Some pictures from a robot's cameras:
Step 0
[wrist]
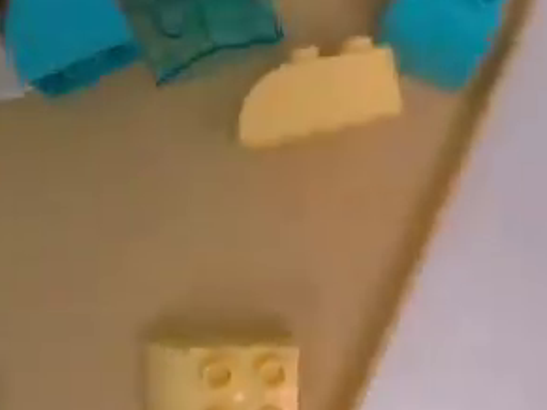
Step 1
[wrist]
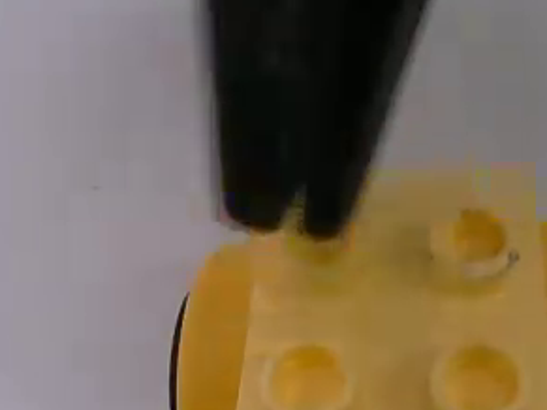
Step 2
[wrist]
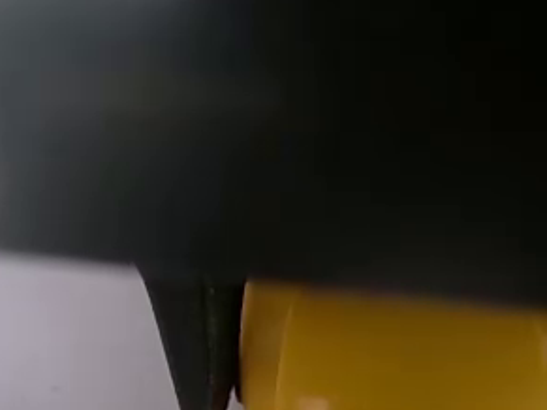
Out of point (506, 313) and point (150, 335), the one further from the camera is point (150, 335).
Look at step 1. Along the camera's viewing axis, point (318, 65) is 5.3 cm out.
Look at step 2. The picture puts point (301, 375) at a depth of 8.6 cm.
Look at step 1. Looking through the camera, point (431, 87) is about 15.7 cm away.
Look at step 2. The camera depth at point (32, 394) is 15.2 cm.
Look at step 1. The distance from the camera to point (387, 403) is 6.6 cm.
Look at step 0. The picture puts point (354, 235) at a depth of 24.5 cm.
